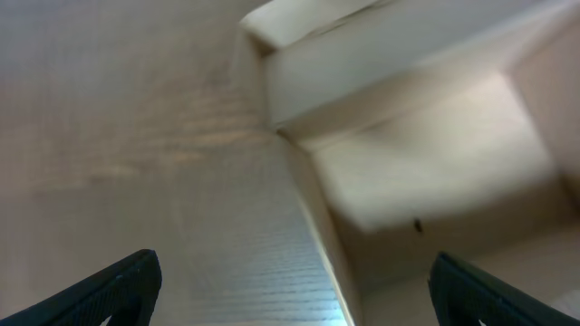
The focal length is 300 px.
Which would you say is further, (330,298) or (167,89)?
(167,89)

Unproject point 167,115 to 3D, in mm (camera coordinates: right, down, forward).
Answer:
(-126, -49, 296)

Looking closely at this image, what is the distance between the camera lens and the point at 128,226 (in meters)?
0.292

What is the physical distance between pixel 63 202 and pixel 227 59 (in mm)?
230

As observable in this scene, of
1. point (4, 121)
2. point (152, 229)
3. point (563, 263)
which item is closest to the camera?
point (563, 263)

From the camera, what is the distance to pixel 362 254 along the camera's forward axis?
250 mm

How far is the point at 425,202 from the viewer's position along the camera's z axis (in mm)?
245

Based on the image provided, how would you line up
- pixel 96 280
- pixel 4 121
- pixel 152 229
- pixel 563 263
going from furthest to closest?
1. pixel 4 121
2. pixel 152 229
3. pixel 563 263
4. pixel 96 280

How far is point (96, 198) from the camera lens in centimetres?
30.2

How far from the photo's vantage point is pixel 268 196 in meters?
0.270

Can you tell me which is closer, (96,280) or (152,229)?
(96,280)

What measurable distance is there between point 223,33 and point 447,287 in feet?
0.956

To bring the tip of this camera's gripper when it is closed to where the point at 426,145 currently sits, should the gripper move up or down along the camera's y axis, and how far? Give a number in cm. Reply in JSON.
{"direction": "up", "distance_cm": 4.9}

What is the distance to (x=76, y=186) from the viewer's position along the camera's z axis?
30.7 cm

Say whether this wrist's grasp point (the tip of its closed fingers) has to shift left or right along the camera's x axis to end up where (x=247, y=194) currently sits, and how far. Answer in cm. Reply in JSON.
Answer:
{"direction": "left", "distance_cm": 4.0}

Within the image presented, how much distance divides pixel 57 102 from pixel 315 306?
0.346 metres

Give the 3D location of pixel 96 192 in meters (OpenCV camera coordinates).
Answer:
(-0.203, 0.030, 0.303)

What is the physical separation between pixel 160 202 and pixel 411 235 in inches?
9.22

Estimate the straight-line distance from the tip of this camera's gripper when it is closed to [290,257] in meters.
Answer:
0.173

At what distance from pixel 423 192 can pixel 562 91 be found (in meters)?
0.136

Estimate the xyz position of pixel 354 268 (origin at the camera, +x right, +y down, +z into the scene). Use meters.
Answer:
(0.053, 0.090, 0.251)

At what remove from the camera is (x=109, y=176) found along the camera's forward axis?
11.87 inches

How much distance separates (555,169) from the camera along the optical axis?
0.232 metres

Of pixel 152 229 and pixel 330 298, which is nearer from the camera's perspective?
pixel 330 298

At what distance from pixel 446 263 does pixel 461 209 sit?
181 millimetres

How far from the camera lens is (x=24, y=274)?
308 millimetres

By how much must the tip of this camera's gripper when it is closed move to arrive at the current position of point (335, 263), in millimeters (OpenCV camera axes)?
(35, 46, 138)
